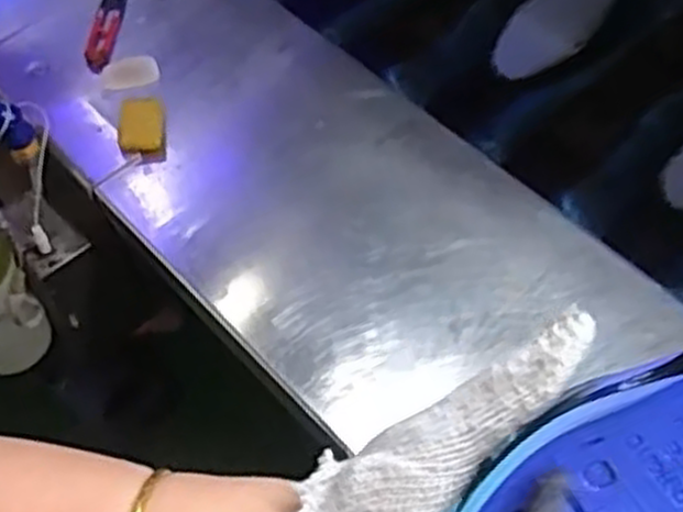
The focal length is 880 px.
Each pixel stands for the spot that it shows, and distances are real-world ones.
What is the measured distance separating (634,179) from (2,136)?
507mm

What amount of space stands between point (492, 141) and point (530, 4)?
0.161 metres

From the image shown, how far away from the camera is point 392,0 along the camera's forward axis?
85.6 cm

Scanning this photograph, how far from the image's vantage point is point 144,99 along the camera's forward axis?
2.302 feet

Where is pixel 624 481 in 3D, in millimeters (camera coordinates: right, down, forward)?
(90, 72, 290)

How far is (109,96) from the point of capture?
713mm

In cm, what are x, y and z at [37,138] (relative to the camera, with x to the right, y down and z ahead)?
(-24.0, -9.2, 67.7)

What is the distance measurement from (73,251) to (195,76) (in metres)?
0.177

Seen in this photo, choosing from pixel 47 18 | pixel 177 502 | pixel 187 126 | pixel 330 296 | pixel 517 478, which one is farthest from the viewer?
pixel 47 18

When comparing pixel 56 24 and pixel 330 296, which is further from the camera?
pixel 56 24

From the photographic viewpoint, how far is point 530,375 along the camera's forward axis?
28.8 centimetres

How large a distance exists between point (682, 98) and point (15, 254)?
56.5 cm

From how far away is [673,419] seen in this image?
282mm

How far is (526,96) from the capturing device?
0.779 metres

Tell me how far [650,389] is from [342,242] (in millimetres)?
375

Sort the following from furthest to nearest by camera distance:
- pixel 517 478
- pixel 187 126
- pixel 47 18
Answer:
pixel 47 18 → pixel 187 126 → pixel 517 478

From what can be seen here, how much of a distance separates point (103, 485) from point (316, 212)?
349mm

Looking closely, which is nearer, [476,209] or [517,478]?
[517,478]

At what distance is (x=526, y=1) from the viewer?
2.623 feet

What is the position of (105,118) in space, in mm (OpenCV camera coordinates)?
(-194, -113, 705)

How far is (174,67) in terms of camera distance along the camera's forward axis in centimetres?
73.0

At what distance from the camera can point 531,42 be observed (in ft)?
2.585

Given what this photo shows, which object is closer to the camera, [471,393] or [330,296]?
[471,393]
